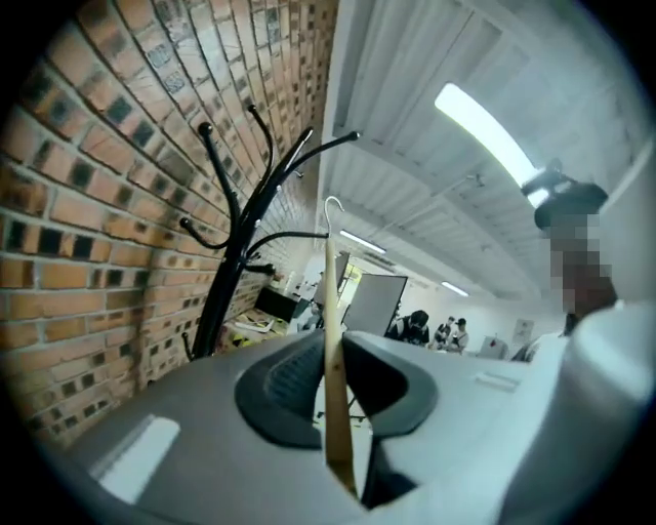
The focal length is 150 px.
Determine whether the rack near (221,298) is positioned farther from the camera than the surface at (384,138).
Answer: No.
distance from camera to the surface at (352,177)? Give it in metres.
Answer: About 2.12 metres.
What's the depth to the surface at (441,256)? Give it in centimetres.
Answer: 306 centimetres or so.
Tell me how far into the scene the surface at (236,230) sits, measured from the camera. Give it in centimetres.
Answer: Around 28 centimetres.
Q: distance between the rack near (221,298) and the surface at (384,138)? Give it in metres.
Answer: Close to 1.90 metres.
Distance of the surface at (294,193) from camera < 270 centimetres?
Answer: Yes.
